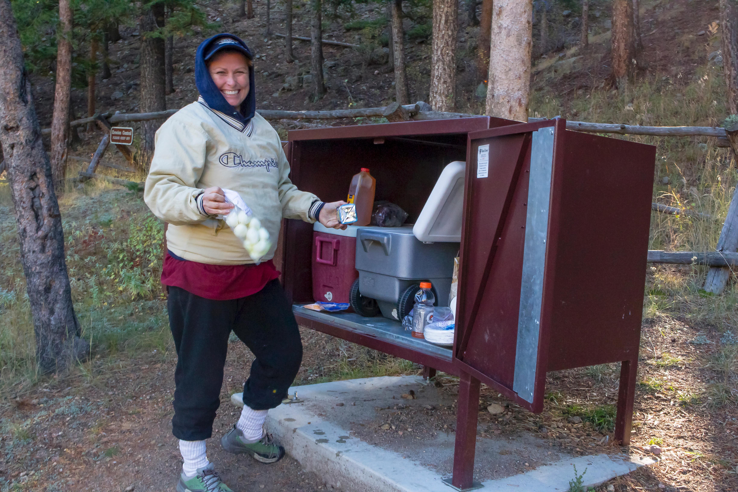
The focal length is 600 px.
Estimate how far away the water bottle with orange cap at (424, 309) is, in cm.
307.2
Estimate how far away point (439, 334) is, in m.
2.87
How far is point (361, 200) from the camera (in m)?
3.86
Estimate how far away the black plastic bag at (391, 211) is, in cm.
395.9
